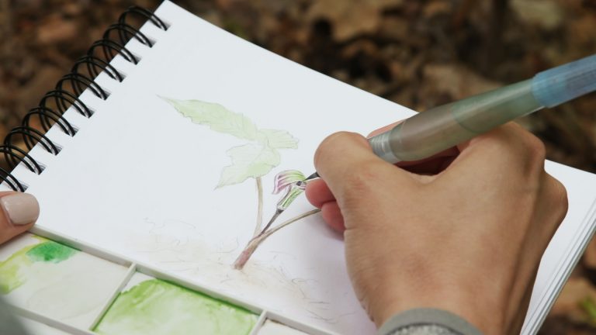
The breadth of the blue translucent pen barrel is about 0.014 metres.
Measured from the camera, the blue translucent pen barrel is 0.388 metres away.
